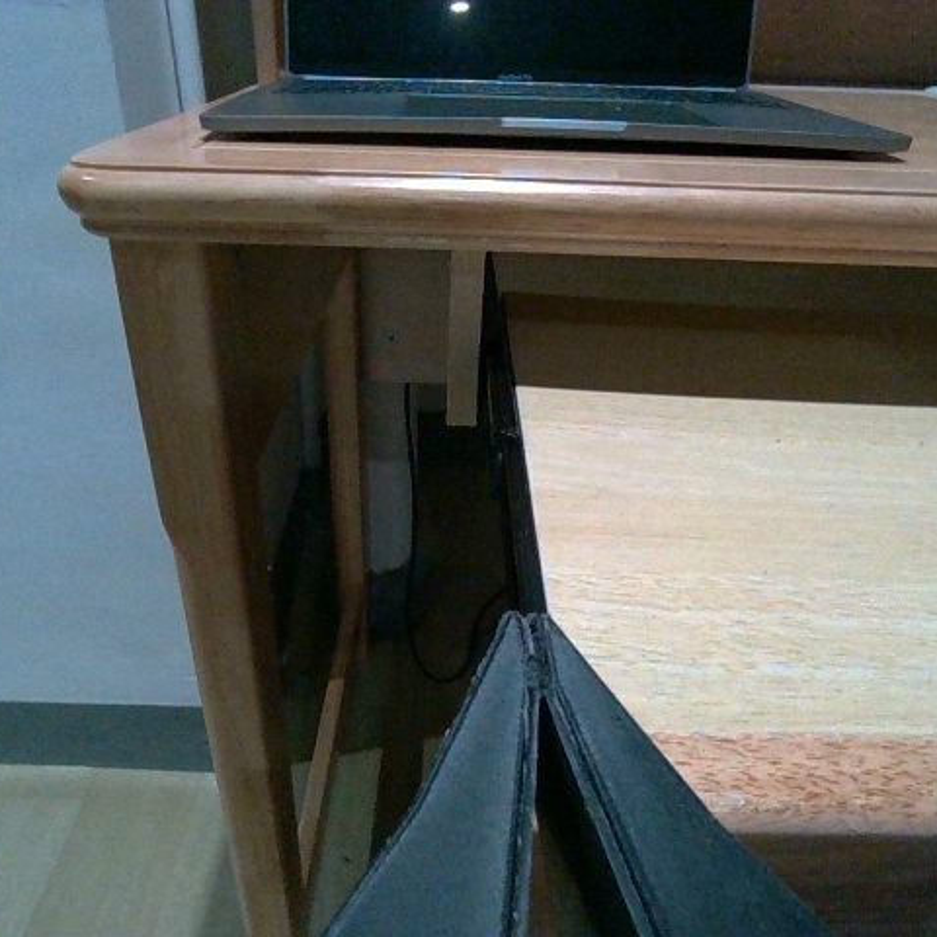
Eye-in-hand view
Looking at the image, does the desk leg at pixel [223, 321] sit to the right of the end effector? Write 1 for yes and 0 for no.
0
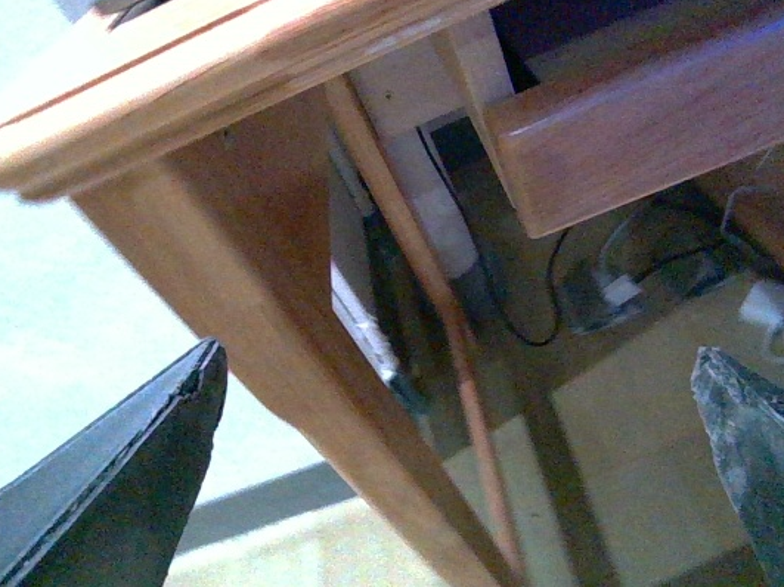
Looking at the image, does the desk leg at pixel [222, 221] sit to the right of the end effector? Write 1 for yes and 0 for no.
0
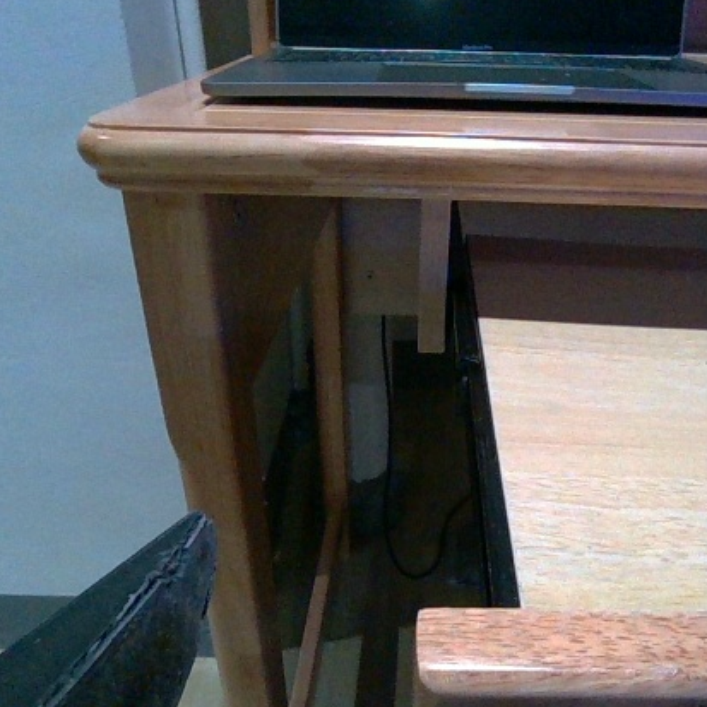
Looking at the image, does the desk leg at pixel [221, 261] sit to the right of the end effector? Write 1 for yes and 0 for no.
0
